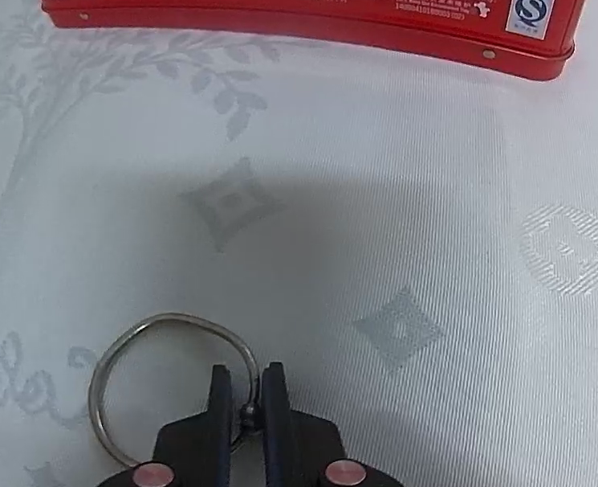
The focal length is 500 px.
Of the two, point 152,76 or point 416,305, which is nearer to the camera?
point 416,305

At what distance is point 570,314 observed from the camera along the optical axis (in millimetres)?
124

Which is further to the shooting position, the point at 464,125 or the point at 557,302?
the point at 464,125

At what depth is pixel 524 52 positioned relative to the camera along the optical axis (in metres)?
0.158

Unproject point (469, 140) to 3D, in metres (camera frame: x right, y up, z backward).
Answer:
(0.057, 0.034, -0.155)

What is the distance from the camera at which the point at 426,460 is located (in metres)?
0.111

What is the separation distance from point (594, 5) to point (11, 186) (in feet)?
0.902

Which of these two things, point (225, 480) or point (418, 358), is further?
point (418, 358)

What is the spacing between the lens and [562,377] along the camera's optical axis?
0.116 meters

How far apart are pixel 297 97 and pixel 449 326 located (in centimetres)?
9.4

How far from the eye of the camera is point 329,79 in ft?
0.568

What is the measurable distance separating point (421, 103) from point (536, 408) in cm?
10.6

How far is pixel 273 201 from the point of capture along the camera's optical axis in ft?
0.490

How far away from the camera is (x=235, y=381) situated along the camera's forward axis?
0.125 m

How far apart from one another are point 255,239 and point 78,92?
108mm

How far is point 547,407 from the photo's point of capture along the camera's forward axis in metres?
0.113

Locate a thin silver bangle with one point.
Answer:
(164,389)

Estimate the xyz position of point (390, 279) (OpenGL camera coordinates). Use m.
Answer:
(0.025, -0.010, -0.135)
